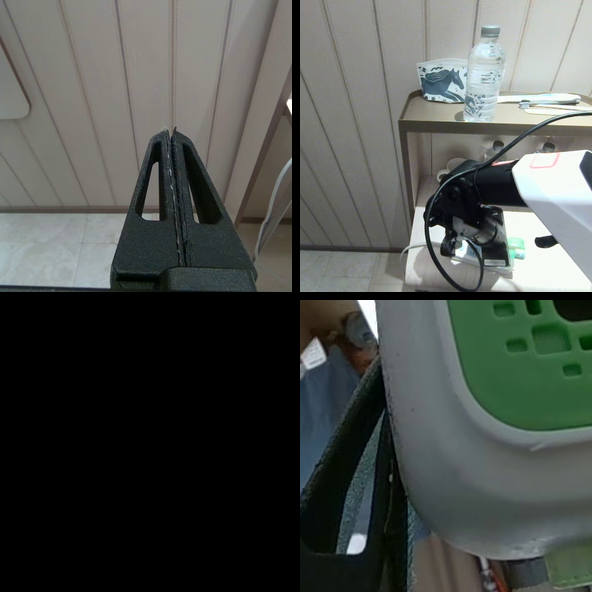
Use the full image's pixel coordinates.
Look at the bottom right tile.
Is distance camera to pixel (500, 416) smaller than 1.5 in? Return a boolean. False
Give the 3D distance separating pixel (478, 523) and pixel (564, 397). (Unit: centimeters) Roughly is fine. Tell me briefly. Straight-line distance, pixel (478, 523) to pixel (564, 397): 2 cm.
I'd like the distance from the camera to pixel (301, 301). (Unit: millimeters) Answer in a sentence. In camera coordinates, pixel (301, 301) has a depth of 1769 mm.
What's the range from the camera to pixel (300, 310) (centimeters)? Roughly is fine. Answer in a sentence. The distance between the lens and pixel (300, 310) is 180 cm.
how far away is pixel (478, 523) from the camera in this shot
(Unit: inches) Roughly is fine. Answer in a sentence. Pixel (478, 523) lies at roughly 3 in from the camera.
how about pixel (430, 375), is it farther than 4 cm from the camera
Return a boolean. True
